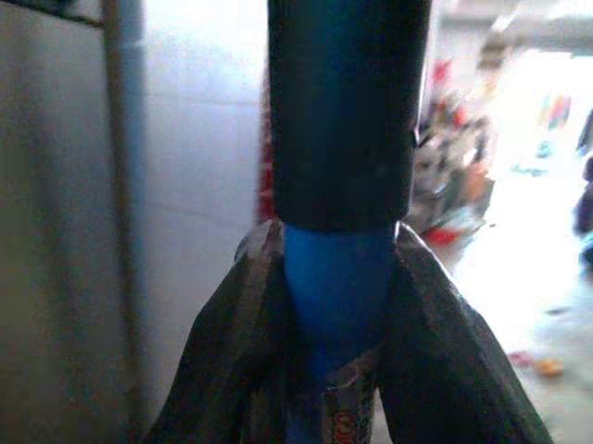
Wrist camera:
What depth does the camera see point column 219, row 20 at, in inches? ~25.3 in.
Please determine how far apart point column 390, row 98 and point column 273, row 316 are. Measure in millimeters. ~39 mm.
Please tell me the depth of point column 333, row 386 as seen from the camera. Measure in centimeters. ~7.4 cm.
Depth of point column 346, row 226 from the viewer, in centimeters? ~6.0 cm.
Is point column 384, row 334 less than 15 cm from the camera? Yes.
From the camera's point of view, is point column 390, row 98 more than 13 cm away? No.
